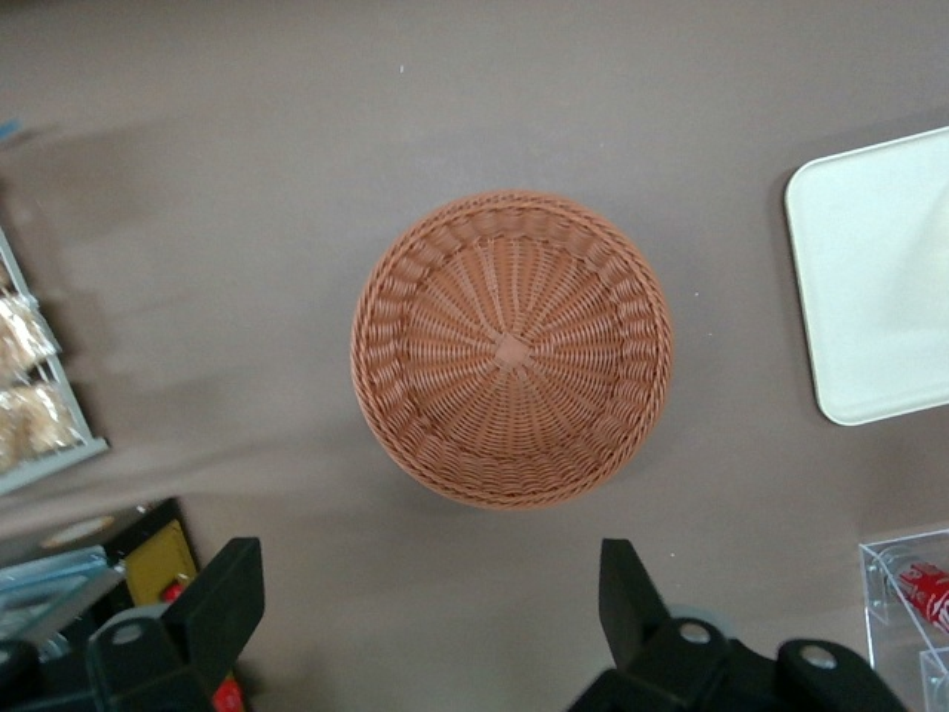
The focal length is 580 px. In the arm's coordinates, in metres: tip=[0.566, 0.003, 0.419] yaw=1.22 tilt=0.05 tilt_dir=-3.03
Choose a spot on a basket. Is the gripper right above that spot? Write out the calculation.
Basket: at (512, 334)
Going straight down, the gripper lands at: (473, 367)
Error right in the image ≈ 0.037 m
Error up in the image ≈ 0.033 m
Image right, in the arm's axes = (cos(yaw), sin(yaw)) = (cos(1.22), sin(1.22)) = (0.344, 0.939)
Image up, in the arm's axes = (-sin(yaw), cos(yaw)) = (-0.939, 0.344)
Move = error right × image right + error up × image up = 0.037 × (0.344, 0.939) + 0.033 × (-0.939, 0.344) = (-0.018, 0.046) m
New position = tip + move = (0.566, 0.003) + (-0.018, 0.046) = (0.548, 0.049) m
Distance to move = √((-0.018)² + 0.046²) = 0.049 m
Lined up (within 0.02 m)? 0.049 ≥ 0.02, so no
